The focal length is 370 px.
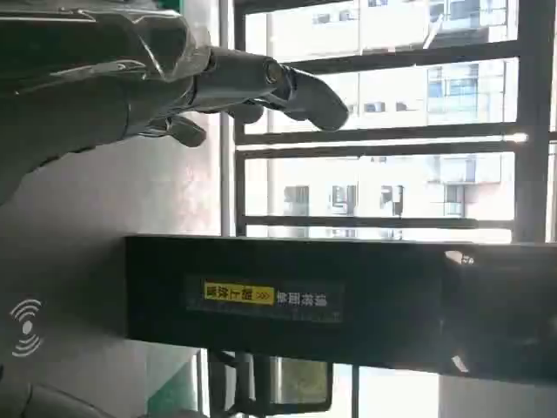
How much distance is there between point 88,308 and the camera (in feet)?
1.451

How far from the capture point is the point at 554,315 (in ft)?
1.333

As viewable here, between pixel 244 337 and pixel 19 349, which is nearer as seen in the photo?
pixel 19 349

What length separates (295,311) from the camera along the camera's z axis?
0.464 meters

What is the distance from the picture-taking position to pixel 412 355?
1.415 ft

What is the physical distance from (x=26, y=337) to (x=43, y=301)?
0.125 feet

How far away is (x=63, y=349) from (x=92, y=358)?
0.055 metres

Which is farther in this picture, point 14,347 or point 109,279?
point 109,279

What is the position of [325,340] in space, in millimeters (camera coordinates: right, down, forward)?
(56, 160, 456)

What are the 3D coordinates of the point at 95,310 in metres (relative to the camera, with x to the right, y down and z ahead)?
(-0.232, 0.128, 0.454)

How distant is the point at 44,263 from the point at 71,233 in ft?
0.168

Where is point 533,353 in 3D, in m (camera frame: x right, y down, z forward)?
(0.272, 0.155, 0.410)

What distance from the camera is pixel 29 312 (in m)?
0.352

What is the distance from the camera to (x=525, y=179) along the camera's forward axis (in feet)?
7.028

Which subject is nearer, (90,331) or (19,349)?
(19,349)

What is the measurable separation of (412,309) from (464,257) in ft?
0.266

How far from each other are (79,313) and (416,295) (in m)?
0.392

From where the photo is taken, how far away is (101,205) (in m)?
0.476

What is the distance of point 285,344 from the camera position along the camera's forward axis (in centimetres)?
46.7

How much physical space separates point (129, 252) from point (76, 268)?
0.094 meters

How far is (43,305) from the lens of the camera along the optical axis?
37.0cm
